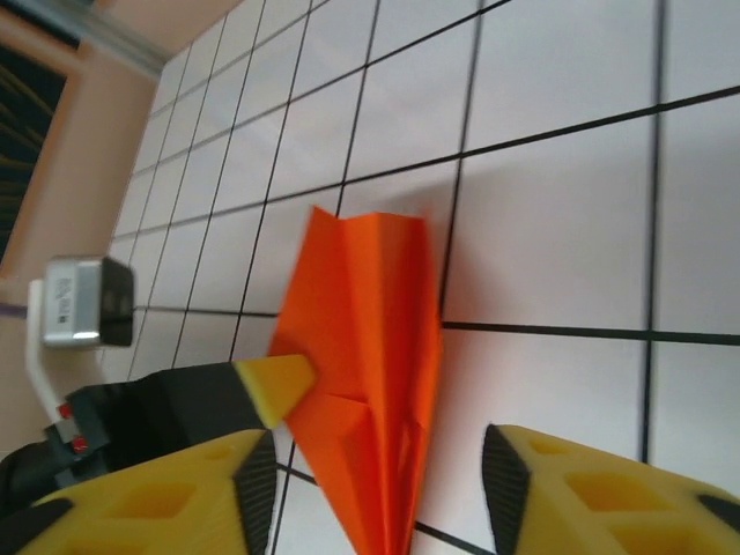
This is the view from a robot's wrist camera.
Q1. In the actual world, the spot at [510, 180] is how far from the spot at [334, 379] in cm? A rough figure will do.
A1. 14

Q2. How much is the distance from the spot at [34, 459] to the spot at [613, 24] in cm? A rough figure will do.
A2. 34

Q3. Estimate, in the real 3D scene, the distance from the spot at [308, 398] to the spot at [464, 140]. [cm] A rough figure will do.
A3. 17

